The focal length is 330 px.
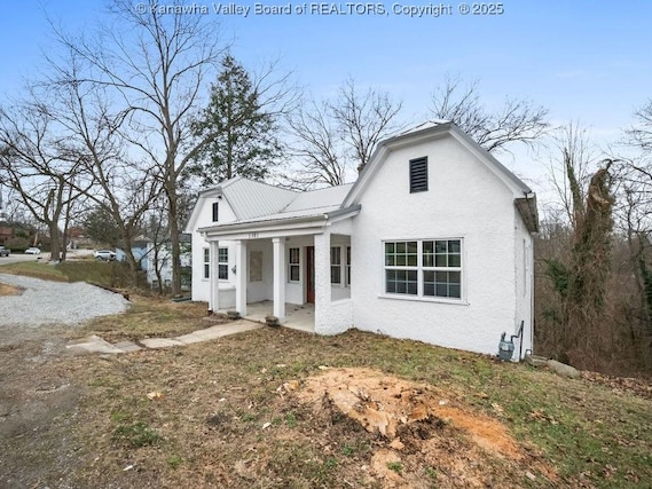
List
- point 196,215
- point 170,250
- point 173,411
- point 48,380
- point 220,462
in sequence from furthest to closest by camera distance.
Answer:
point 170,250
point 196,215
point 48,380
point 173,411
point 220,462

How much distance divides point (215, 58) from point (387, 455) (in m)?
20.3

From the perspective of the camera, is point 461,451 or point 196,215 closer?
point 461,451

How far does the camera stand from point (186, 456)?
338cm

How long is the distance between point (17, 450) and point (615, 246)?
16.1 metres

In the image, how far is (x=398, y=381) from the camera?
5241 millimetres

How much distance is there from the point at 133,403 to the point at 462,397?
15.2ft

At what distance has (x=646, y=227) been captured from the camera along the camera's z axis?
1145 centimetres

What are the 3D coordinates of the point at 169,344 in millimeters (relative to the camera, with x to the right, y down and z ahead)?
(-3680, 2338, 7722)

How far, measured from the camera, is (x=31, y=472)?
307 centimetres

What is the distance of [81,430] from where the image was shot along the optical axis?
3.82 m

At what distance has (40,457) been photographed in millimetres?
3308

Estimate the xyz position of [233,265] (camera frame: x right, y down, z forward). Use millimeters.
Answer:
(-3569, 800, 12696)

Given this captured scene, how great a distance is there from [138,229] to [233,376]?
22070mm

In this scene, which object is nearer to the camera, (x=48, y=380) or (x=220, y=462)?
(x=220, y=462)

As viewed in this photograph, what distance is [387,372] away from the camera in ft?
19.1

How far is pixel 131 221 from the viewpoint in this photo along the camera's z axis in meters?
20.2

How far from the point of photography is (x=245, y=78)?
849 inches

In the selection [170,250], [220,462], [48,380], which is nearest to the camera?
[220,462]

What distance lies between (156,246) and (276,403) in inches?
823

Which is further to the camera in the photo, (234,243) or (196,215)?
(196,215)

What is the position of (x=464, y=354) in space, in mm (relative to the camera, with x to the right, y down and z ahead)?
(2954, 2357, 7184)

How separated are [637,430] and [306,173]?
20976 millimetres
